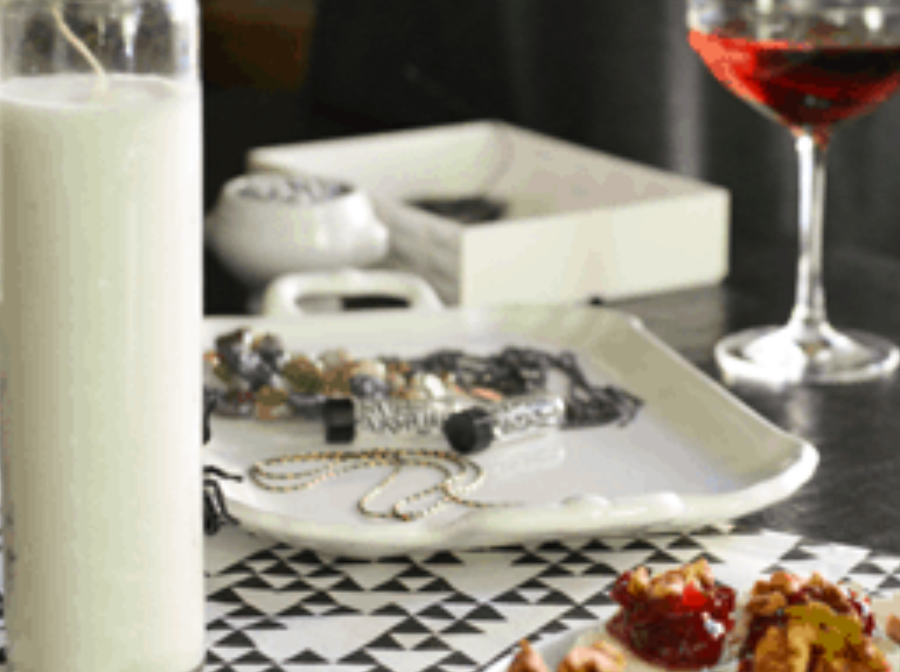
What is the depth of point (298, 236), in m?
1.245
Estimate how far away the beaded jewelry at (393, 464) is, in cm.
90.8
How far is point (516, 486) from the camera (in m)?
0.944
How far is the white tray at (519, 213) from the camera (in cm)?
130.6
